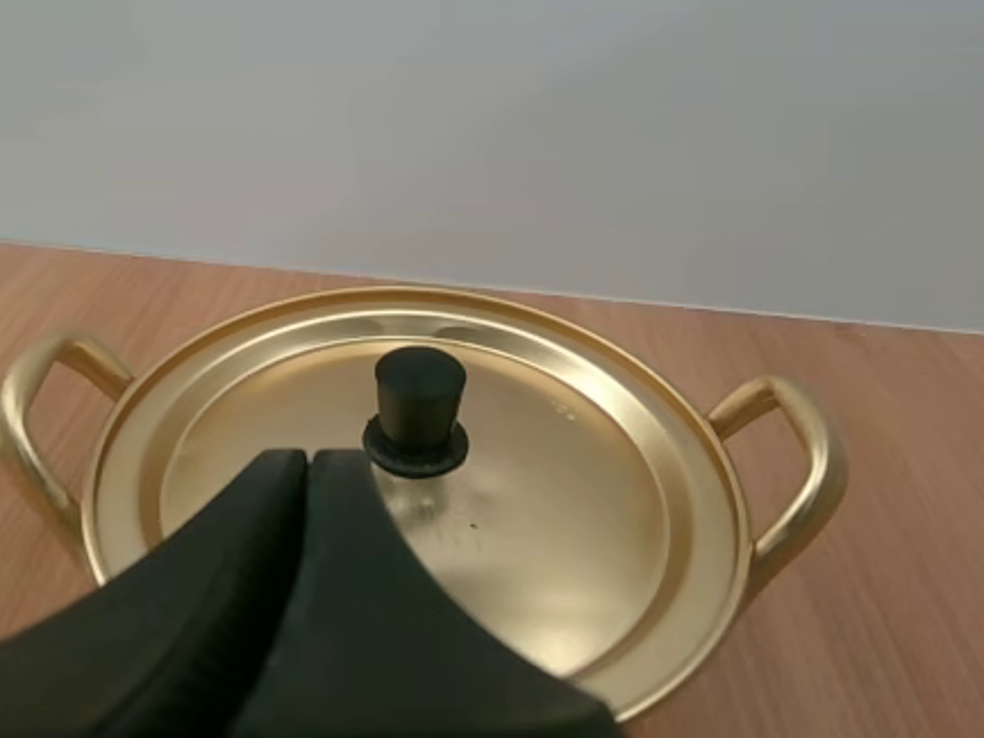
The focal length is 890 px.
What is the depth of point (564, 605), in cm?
19.4
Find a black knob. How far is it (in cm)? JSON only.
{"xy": [417, 437], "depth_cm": 21.8}
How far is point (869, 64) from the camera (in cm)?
37.3
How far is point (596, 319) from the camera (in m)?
0.43
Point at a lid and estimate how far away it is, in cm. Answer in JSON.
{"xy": [587, 527], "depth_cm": 21.7}
